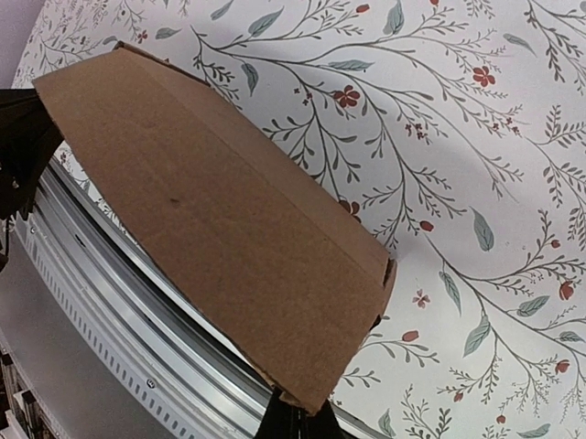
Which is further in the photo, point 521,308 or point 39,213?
point 39,213

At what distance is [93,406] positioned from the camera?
322 mm

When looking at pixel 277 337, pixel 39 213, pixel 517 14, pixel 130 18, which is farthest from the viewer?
pixel 39 213

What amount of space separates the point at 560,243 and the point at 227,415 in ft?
0.936

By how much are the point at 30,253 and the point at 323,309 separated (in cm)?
47.0

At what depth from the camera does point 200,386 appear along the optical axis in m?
0.239

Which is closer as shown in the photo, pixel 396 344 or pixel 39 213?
pixel 396 344

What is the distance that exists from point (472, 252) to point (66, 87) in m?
0.228

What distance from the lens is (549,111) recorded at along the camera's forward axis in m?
0.139

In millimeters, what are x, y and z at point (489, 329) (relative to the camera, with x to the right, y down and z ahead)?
(122, 70, 160)

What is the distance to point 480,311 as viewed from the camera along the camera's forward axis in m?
0.162

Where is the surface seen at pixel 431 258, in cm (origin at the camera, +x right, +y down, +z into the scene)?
(8.1, 2.4, 17.2)

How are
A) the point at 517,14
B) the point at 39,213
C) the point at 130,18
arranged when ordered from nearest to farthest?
the point at 517,14 < the point at 130,18 < the point at 39,213

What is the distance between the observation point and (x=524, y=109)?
0.145 metres

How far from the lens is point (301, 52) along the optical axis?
19.1 cm

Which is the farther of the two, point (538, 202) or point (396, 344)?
point (396, 344)

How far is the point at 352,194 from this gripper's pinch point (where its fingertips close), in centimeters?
11.9

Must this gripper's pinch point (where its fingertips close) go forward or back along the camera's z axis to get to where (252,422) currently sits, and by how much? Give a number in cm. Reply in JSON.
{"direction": "back", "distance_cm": 3.1}

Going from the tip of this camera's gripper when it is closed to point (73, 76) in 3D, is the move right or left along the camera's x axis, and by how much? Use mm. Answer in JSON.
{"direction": "left", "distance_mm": 105}

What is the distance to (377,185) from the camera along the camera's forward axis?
0.181 m

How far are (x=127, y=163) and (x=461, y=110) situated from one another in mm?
174

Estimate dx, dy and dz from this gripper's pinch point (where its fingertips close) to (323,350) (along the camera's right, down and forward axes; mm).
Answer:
(7, -18, -16)

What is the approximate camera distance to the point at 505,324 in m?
0.156

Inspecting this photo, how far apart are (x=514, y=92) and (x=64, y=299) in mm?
486

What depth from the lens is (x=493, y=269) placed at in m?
0.159

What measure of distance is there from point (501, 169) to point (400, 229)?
2.83 inches

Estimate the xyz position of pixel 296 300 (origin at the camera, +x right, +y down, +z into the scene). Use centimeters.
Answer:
(0.1, 2.3, 8.4)
